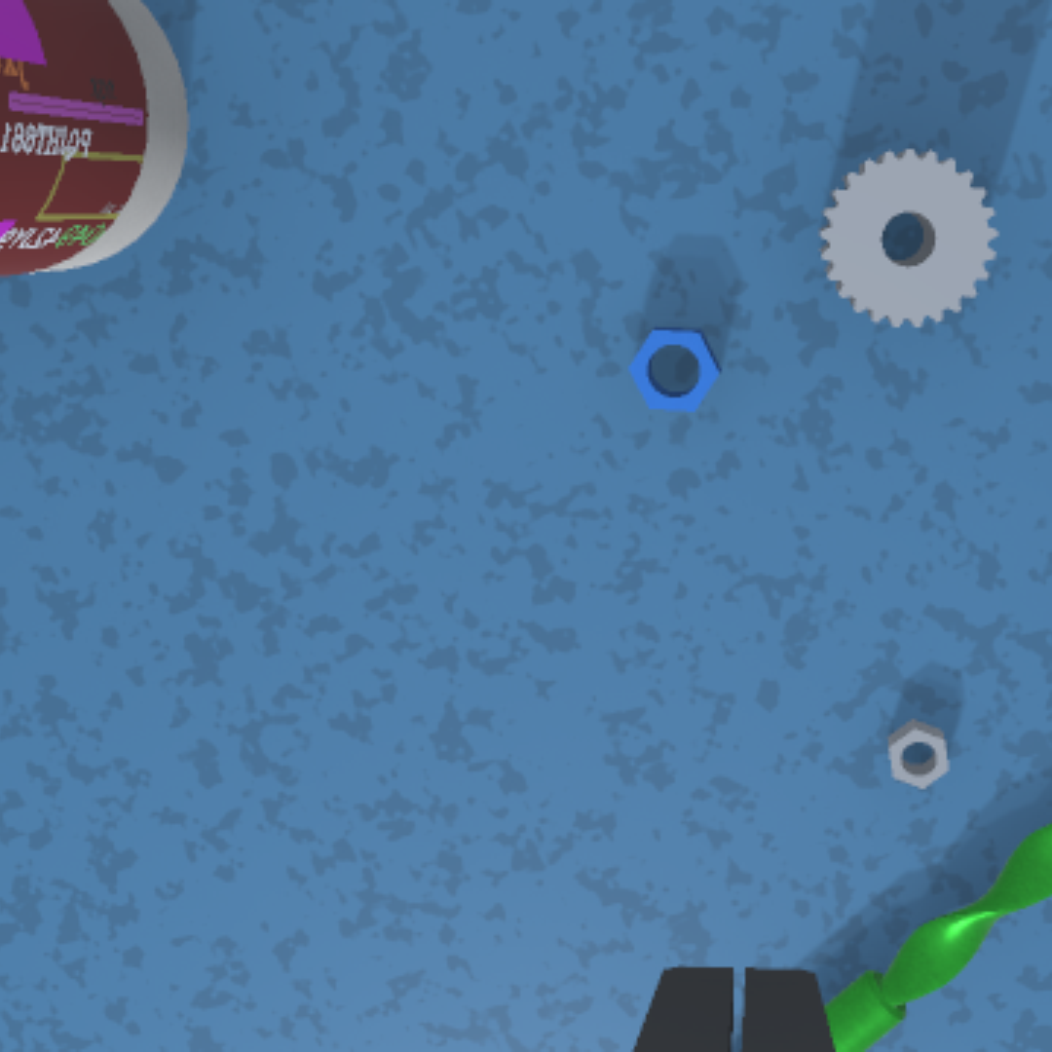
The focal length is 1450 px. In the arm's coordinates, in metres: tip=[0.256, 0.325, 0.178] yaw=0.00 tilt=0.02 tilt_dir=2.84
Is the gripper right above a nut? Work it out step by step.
Nut: pixel (656, 390)
Where the gripper would land: (773, 572)
Offset right in the image: about -0.020 m
Offset up in the image: about 0.031 m
Image right, in the arm's axes = (cos(yaw), sin(yaw)) = (cos(0.00), sin(0.00)) = (1.000, 0.000)
Image up, in the arm's axes = (-sin(yaw), cos(yaw)) = (0.000, 1.000)
Move = offset right * image right + offset up * image up = -0.020 * (1.000, 0.000) + 0.031 * (0.000, 1.000) = (-0.020, 0.031) m
Goal = tip + move = (0.256, 0.325) + (-0.020, 0.031) = (0.236, 0.356) m
Length of the move = sqrt((-0.020)^2 + 0.031^2) = 0.037 m
Lined up (within 0.02 m)? 0.037 >= 0.02, so no
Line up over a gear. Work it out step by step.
Gear: pixel (945, 252)
Where the gripper would land: (773, 572)
Offset right in the image: about 0.025 m
Offset up in the image: about 0.054 m
Image right, in the arm's axes = (cos(yaw), sin(yaw)) = (cos(0.00), sin(0.00)) = (1.000, 0.000)
Image up, in the arm's axes = (-sin(yaw), cos(yaw)) = (0.000, 1.000)
Move = offset right * image right + offset up * image up = 0.025 * (1.000, 0.000) + 0.054 * (0.000, 1.000) = (0.025, 0.054) m
Goal = tip + move = (0.256, 0.325) + (0.025, 0.054) = (0.281, 0.379) m
Length of the move = sqrt(0.025^2 + 0.054^2) = 0.060 m
Lined up to begin with (within 0.02 m)? 0.060 >= 0.02, so no
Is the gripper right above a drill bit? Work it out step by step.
Drill bit: pixel (959, 933)
Where the gripper would land: (773, 572)
Offset right in the image: about 0.033 m
Offset up in the image: about -0.063 m
Image right, in the arm's axes = (cos(yaw), sin(yaw)) = (cos(0.00), sin(0.00)) = (1.000, 0.000)
Image up, in the arm's axes = (-sin(yaw), cos(yaw)) = (0.000, 1.000)
Move = offset right * image right + offset up * image up = 0.033 * (1.000, 0.000) + (-0.063) * (0.000, 1.000) = (0.033, -0.063) m
Goal = tip + move = (0.256, 0.325) + (0.033, -0.063) = (0.289, 0.262) m
Length of the move = sqrt(0.033^2 + (-0.063)^2) = 0.071 m
Lined up (within 0.02 m)? 0.071 >= 0.02, so no
